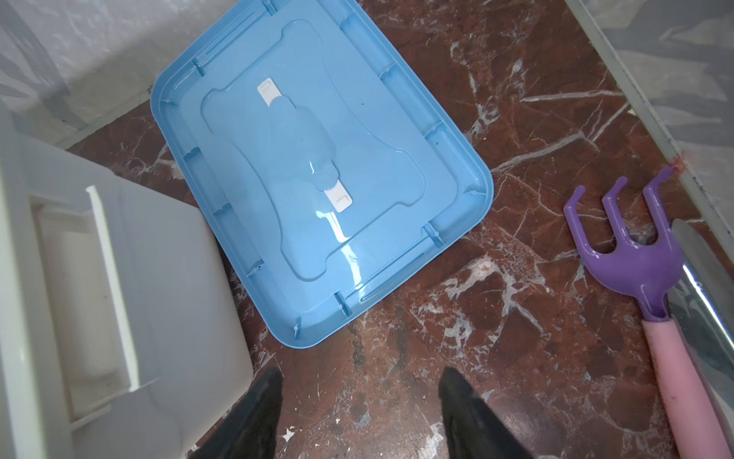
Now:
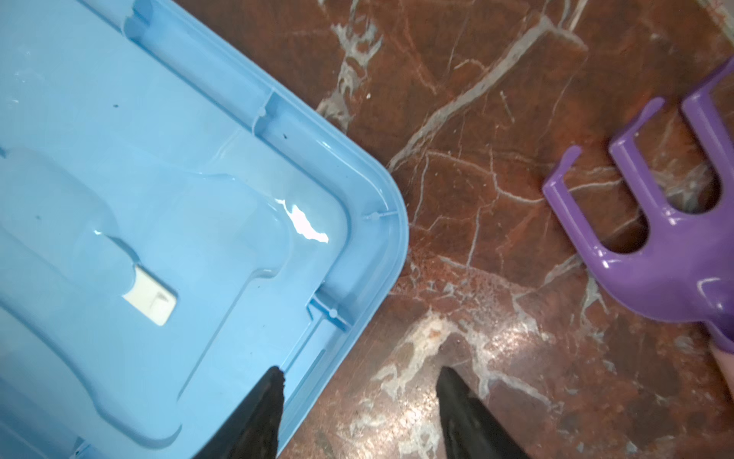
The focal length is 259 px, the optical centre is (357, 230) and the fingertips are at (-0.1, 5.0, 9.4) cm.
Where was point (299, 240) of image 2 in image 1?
[428, 192]
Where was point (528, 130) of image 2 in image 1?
[562, 179]
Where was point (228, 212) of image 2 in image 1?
[395, 168]
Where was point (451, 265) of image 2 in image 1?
[505, 233]
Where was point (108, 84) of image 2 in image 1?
[360, 92]
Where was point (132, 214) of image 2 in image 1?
[345, 154]
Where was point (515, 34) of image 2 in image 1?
[565, 134]
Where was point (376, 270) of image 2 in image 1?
[464, 222]
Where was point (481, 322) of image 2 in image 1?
[514, 270]
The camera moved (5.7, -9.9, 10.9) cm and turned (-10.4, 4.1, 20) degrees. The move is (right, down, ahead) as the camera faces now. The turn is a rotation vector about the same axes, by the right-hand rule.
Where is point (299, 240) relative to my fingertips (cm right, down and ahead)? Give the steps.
Match in image 1: (428, 192)
Lens distortion: small
With the camera's turn undone = (428, 192) rotated by (10.4, -4.1, -20) degrees = (386, 124)
Parallax in y = 124 - 240 = -116 px
Pixels from centre = 124 - 230 = -106 px
Depth = (focal length * move down - pixels from centre * move ahead) / parallax = (259 * (-9.9) - (-106) * 10.9) / (-116) = (-2564.1 - (-1155.4)) / (-116) = -1408.7 / (-116) = 12.1 cm
Right of the camera = (x - centre x) * depth / focal length = (299 - 357) * 12.1 / 259 = -2.7 cm
Down from the camera = (y - centre y) * depth / focal length = (240 - 230) * 12.1 / 259 = 0.5 cm
Offset = (right, down, depth) - fingertips = (-2.7, 0.5, 12.1) - (-0.1, 5.0, 9.4) = (-2.6, -4.5, 2.7) cm
Is that point where the fingertips would close? no
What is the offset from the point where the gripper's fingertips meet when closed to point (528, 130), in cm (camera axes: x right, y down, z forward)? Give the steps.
Match in image 1: (562, 179)
Lens distortion: small
With the camera's turn undone = (562, 179) rotated by (10.4, -4.1, -20) degrees = (510, 65)
Parallax in y = 65 - 130 = -65 px
Pixels from centre = 65 - 230 = -165 px
Depth = (focal length * move down - pixels from centre * move ahead) / parallax = (259 * (-9.9) - (-165) * 10.9) / (-65) = (-2564.1 - (-1798.5)) / (-65) = -765.6 / (-65) = 11.8 cm
Right of the camera: about 7.9 cm
Down from the camera: about -4.3 cm
Offset = (right, down, depth) - fingertips = (7.9, -4.3, 11.8) - (-0.1, 5.0, 9.4) = (8.0, -9.3, 2.4) cm
Is that point where the fingertips would close? no
